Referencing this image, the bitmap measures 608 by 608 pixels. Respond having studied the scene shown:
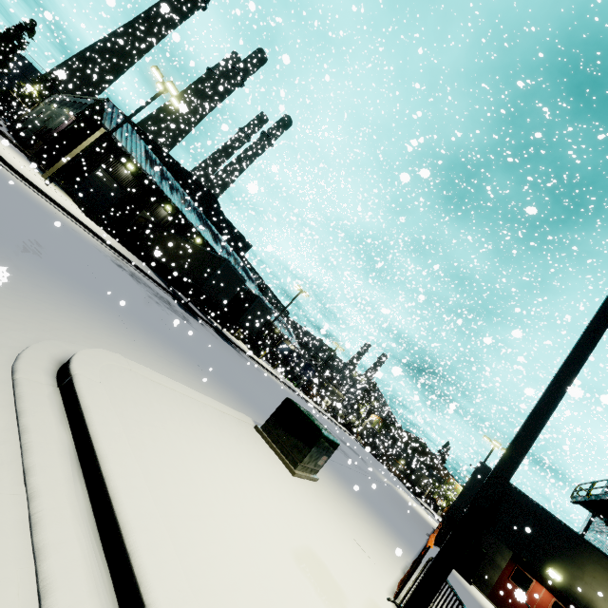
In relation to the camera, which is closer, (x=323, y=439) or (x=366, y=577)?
(x=366, y=577)

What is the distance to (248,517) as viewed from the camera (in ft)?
11.7

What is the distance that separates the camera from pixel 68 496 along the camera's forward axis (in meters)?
2.28

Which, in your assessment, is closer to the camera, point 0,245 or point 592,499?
point 0,245

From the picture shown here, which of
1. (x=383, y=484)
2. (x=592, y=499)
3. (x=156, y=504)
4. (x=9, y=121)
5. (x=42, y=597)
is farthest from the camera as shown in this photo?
(x=9, y=121)

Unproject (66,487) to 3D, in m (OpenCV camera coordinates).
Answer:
(-1.81, 1.40, 2.32)

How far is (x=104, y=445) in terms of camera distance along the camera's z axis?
2672mm

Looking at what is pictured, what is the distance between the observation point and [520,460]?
3.52 metres

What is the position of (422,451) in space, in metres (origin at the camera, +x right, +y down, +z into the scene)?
(27.31, 34.11, 70.19)

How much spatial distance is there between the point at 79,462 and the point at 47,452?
275 millimetres

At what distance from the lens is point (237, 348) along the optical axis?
27.9 metres

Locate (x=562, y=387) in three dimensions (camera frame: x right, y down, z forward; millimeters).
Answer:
(3182, 1022, 3736)

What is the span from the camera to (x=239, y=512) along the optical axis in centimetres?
353

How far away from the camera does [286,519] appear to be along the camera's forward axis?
4344mm

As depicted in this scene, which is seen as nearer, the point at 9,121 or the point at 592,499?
the point at 592,499

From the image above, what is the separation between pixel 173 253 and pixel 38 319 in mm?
21661

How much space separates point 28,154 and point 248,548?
35.8 m

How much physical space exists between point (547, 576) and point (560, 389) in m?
17.4

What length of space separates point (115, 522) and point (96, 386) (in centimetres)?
167

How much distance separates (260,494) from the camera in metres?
4.40

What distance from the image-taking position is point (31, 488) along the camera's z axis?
2129 mm

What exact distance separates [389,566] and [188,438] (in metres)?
5.28

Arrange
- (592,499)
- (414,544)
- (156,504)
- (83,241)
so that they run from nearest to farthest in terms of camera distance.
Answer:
(156,504) → (414,544) → (83,241) → (592,499)
